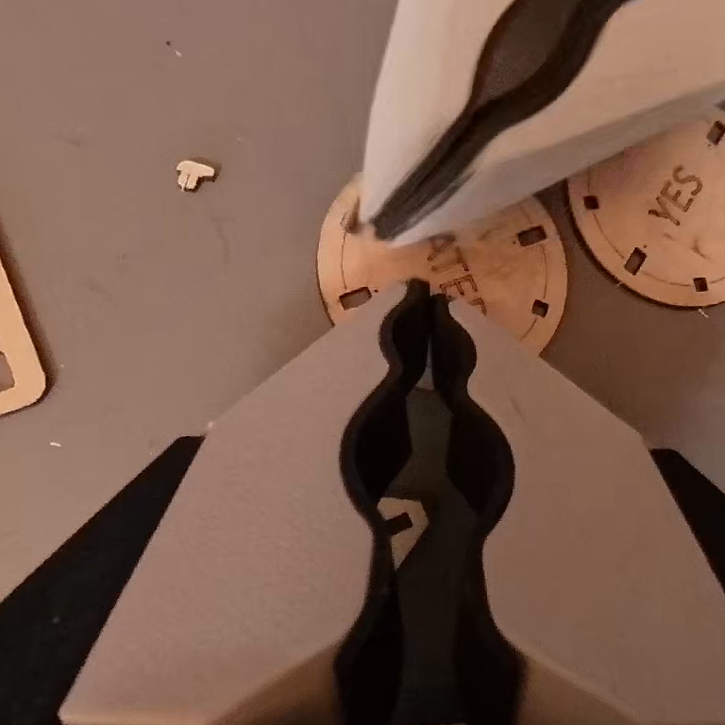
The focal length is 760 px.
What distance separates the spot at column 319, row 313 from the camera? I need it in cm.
~15.4 cm
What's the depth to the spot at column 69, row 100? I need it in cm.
~15.7 cm
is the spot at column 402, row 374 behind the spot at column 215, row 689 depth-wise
yep
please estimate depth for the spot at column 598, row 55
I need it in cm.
~10.7 cm
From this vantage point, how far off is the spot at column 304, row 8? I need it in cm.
~16.8 cm
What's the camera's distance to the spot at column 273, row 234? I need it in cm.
~15.6 cm
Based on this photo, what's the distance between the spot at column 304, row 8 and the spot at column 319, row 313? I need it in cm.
~6.8 cm
